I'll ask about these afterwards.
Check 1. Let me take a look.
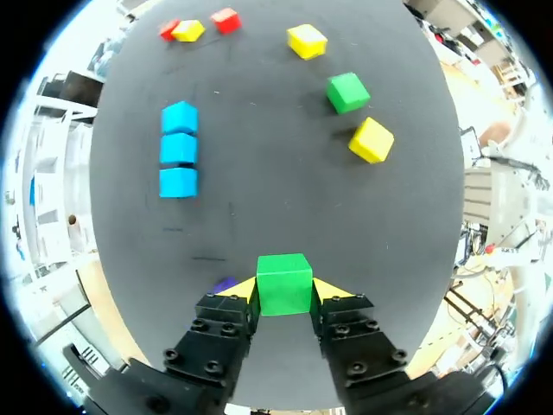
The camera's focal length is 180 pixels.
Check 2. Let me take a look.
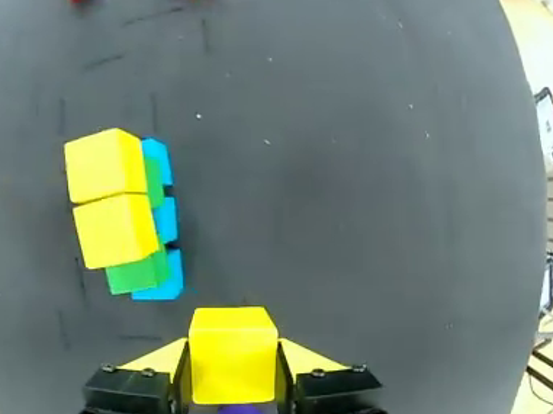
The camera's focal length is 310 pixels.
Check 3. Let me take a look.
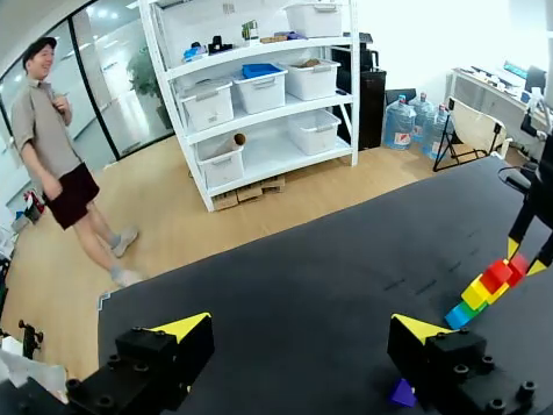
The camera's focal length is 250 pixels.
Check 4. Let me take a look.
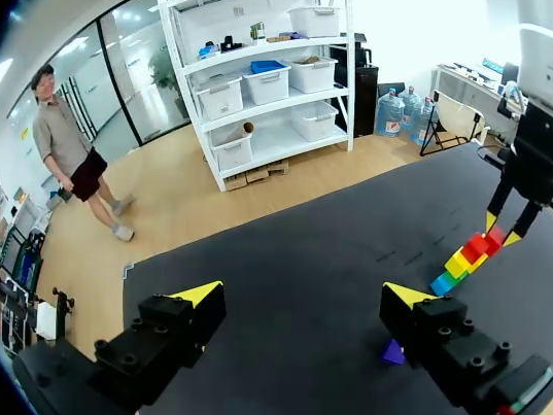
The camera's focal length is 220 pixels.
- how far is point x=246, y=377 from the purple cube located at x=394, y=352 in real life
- 8.4 in
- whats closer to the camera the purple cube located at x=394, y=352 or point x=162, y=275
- The purple cube located at x=394, y=352
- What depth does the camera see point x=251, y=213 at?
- 57.8 in
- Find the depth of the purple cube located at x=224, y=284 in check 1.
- 7.6 in
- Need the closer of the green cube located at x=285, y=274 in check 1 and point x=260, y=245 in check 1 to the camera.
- The green cube located at x=285, y=274 in check 1
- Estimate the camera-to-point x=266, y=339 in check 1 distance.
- 8.4 in
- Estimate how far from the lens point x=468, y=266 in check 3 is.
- 12.7 in
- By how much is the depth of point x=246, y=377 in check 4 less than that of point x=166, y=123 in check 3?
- 98.4 in
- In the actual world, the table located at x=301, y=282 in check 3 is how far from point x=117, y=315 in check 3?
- 13.9 in
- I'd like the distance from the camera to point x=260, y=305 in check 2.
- 8.6 in
